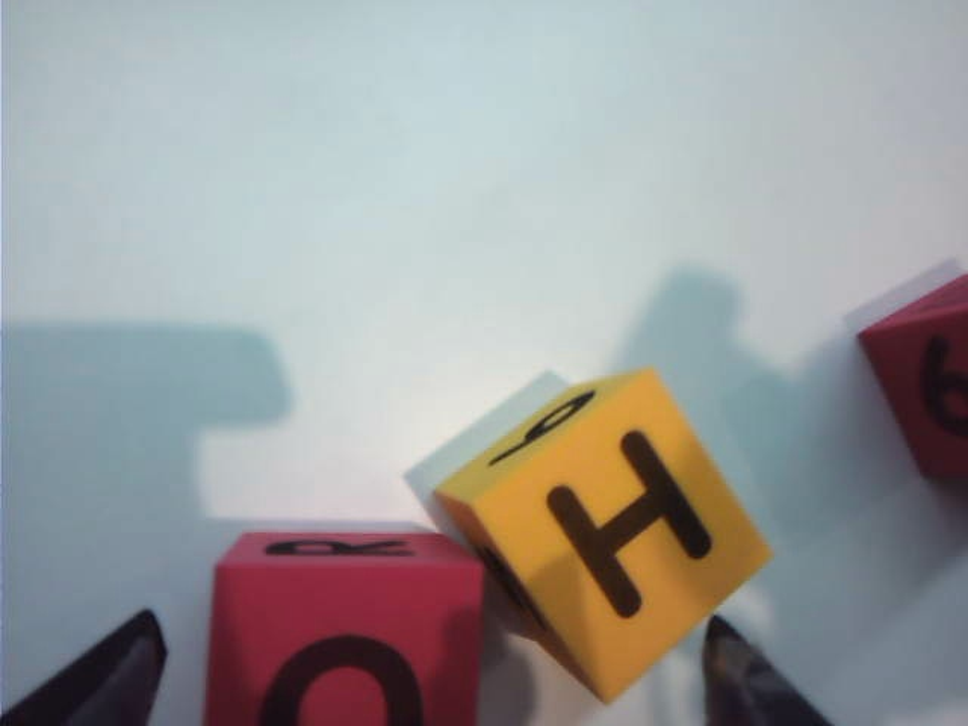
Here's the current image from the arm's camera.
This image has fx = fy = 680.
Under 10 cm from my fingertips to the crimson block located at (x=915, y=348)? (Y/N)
N
